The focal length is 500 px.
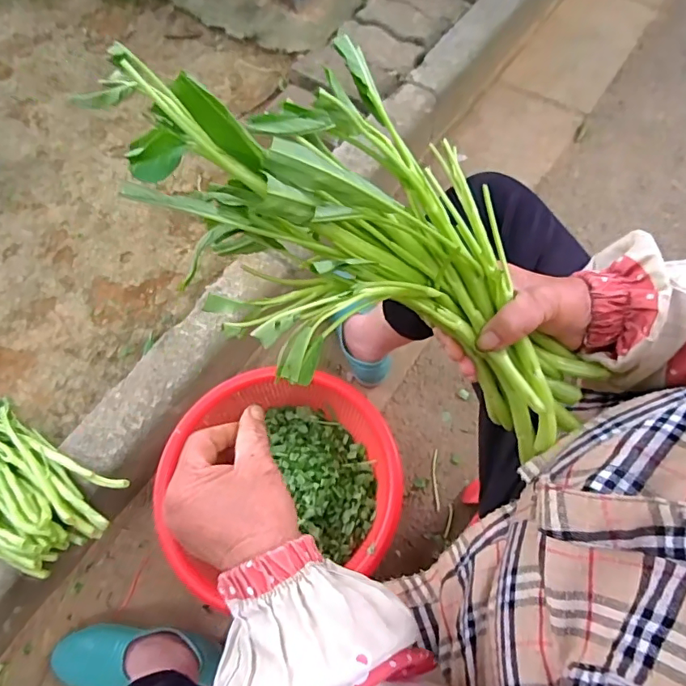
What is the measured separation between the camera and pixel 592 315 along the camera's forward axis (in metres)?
0.352

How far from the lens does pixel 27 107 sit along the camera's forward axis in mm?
1235

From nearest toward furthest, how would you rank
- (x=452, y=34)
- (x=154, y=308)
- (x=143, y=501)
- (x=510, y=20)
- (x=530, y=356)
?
(x=530, y=356) < (x=143, y=501) < (x=154, y=308) < (x=452, y=34) < (x=510, y=20)

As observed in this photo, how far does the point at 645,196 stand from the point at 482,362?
995mm

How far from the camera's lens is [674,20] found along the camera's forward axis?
138.1 centimetres

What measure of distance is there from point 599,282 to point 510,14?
1.222 metres

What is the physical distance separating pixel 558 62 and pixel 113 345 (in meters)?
1.275

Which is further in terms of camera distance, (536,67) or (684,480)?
(536,67)

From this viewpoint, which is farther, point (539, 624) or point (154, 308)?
point (154, 308)

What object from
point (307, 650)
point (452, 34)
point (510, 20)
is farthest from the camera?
point (510, 20)

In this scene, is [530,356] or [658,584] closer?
[658,584]

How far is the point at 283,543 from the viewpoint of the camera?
289mm

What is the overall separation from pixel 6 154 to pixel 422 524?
1183mm

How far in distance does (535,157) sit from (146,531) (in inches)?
45.20

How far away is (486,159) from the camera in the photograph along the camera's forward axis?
3.962 feet

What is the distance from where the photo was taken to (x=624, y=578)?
0.227 meters

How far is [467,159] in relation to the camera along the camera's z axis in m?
1.211

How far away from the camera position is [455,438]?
85.9 centimetres

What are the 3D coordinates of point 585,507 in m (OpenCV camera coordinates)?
(0.113, 0.077, 0.234)

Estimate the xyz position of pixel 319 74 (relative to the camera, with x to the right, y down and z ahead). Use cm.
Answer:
(-5.3, -61.8, 115.1)

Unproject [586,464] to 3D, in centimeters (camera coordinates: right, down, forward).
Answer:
(13.9, 7.0, 28.5)

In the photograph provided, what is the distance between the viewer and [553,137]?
1.219 meters

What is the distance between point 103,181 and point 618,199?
1.136 m
